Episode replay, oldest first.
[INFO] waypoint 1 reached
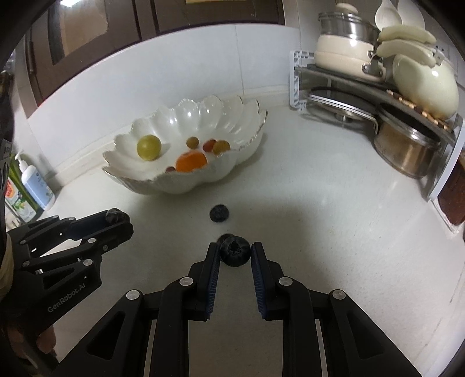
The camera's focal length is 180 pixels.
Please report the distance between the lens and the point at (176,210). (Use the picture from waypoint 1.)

23.1 cm

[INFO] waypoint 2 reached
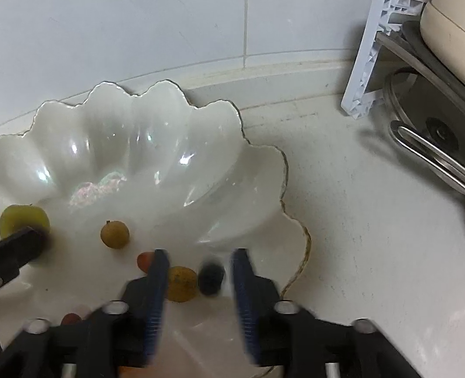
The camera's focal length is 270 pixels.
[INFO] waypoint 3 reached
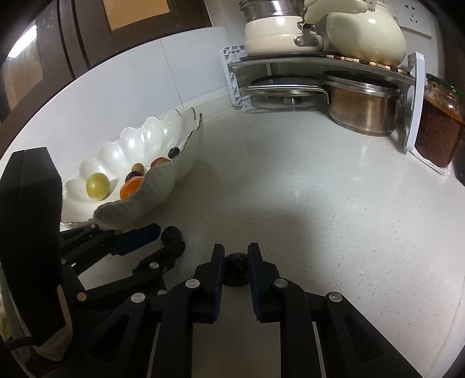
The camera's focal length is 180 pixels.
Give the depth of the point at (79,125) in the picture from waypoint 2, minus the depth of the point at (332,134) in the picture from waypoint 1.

-10.7 cm

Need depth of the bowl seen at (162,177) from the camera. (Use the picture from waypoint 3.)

17.1 cm

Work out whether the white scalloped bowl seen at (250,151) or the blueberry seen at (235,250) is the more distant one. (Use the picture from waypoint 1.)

the white scalloped bowl

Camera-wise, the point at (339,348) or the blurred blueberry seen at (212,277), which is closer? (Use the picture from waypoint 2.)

the point at (339,348)

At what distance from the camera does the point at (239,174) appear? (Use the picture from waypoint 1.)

26.7 cm

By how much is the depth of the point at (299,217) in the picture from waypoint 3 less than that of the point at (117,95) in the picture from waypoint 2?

5.9 cm

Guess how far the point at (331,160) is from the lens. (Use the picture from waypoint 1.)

26.9 cm

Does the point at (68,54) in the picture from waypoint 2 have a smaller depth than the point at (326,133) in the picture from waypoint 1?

yes

